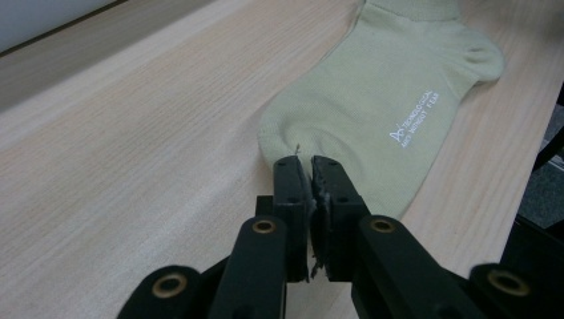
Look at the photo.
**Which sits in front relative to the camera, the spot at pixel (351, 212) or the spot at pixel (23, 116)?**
The spot at pixel (351, 212) is in front.

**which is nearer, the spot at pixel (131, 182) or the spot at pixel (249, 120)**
The spot at pixel (131, 182) is the nearer one.

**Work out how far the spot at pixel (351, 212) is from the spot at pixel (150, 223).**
It comes to 0.081 meters.

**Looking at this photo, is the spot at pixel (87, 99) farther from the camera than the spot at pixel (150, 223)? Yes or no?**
Yes.

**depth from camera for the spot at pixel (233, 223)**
Close to 0.118 meters.

